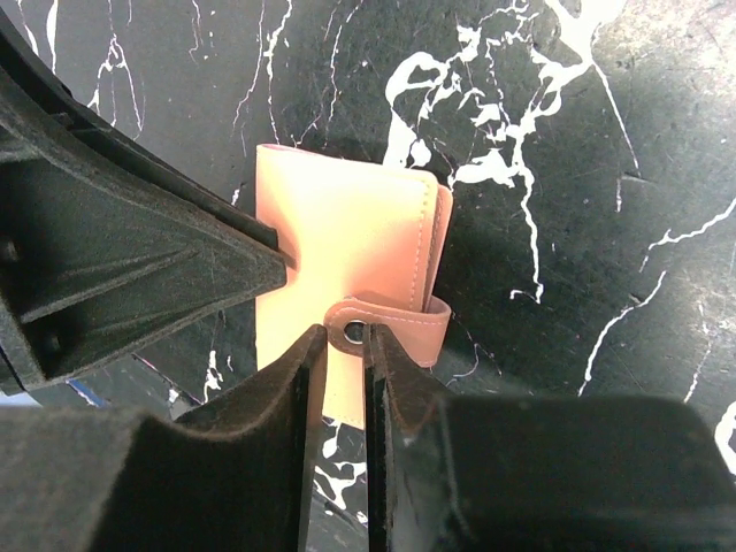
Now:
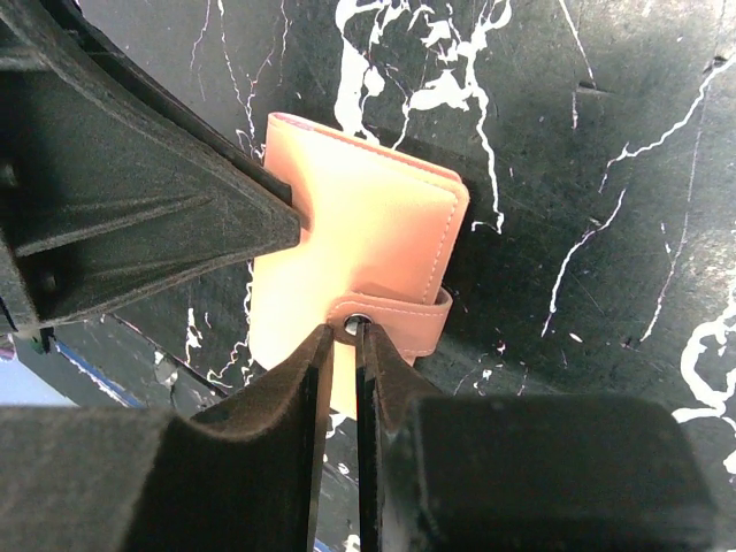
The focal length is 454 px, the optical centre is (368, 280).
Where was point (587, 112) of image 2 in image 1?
[631, 198]
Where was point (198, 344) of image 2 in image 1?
[217, 386]
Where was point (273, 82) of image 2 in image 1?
[317, 144]
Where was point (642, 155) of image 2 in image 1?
[683, 242]
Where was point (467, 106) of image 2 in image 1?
[513, 183]
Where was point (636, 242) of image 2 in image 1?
[674, 320]
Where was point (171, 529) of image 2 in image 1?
on the gripper
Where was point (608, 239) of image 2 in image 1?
[647, 316]
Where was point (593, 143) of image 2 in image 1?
[636, 226]
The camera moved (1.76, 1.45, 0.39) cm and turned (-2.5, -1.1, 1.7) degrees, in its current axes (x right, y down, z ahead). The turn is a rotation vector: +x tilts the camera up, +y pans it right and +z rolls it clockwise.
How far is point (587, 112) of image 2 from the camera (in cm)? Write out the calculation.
Same point in image 1: (631, 198)
Lens distortion: small
Corrected for the turn = (631, 198) rotated by (2.5, 1.1, -1.7) degrees = (642, 168)
Shift in y = 168 - 112 = 56 px
Pixels from centre = 168 - 280 = -112 px
Depth = (focal length × move down - pixels from centre × move ahead) / shift = (454 × 1.45 - (-112) × 0.39) / 56 = (658.3 - (-43.68)) / 56 = 701.98 / 56 = 12.5 cm
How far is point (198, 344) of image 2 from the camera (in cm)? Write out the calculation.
Same point in image 1: (217, 386)
Lens distortion: small
Corrected for the turn = (217, 386) rotated by (2.5, 1.1, -1.7) degrees = (231, 369)
Shift in x = 231 - 198 = 33 px
Pixels from centre = 231 - 368 = -137 px
Depth = (focal length × move right - pixels from centre × move ahead) / shift = (454 × 1.76 - (-137) × 0.39) / 33 = (799.04 - (-53.43)) / 33 = 852.47 / 33 = 25.8 cm
